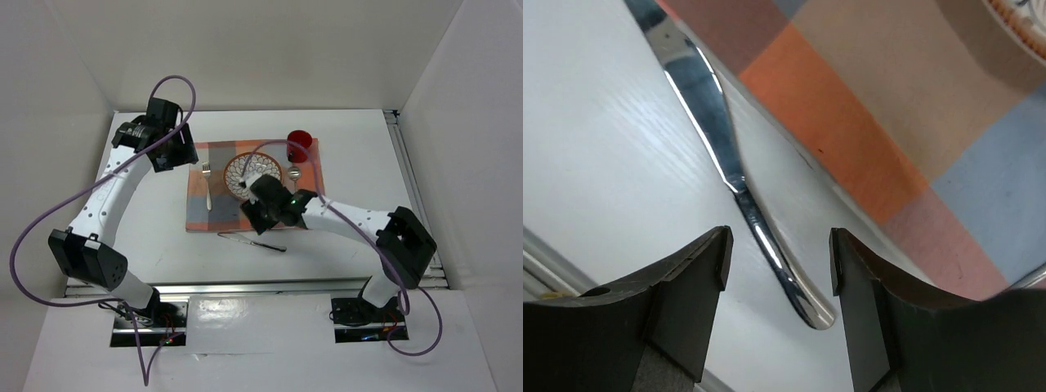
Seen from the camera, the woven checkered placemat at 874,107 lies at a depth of 15.3 cm.
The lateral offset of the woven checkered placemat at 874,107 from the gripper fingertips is 4.5 cm to the right.
